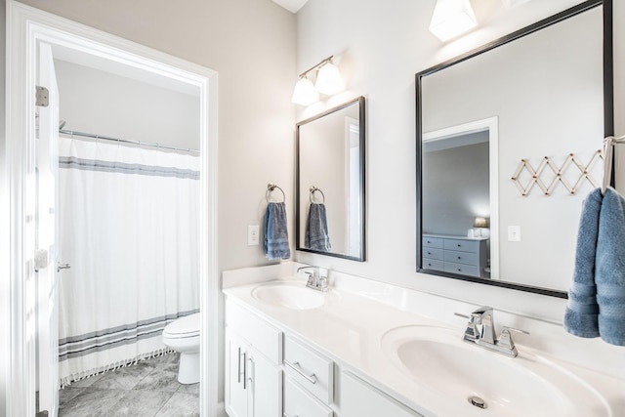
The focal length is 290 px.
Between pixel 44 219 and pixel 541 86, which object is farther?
pixel 44 219

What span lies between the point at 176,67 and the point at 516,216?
1755mm

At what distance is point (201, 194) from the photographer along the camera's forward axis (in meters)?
1.70

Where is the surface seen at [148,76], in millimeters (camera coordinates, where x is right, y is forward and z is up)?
(-1511, 2652, 1218)

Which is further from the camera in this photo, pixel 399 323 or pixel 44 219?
pixel 44 219

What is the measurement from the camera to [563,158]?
0.91m

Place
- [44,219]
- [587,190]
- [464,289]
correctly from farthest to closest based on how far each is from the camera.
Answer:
[44,219] → [464,289] → [587,190]

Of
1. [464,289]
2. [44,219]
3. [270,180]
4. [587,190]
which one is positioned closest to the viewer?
[587,190]

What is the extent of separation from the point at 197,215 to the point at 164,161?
575mm

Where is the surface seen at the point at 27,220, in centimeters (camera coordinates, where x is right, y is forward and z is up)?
(-120, 121, -5)

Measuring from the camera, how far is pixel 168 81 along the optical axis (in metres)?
2.74

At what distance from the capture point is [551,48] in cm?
94

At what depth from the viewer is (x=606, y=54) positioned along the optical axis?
84 cm

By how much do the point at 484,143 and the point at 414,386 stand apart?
88 centimetres

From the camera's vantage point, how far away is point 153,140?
2.80 m

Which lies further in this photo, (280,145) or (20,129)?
(280,145)

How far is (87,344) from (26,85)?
1926 millimetres

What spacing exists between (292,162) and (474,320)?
1447 mm

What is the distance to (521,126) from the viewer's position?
3.26ft

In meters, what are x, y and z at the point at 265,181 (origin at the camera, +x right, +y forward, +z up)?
(-0.31, 1.90, 0.18)

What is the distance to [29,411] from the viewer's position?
48.2 inches

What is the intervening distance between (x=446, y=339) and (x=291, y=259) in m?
1.18

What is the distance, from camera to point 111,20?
138cm
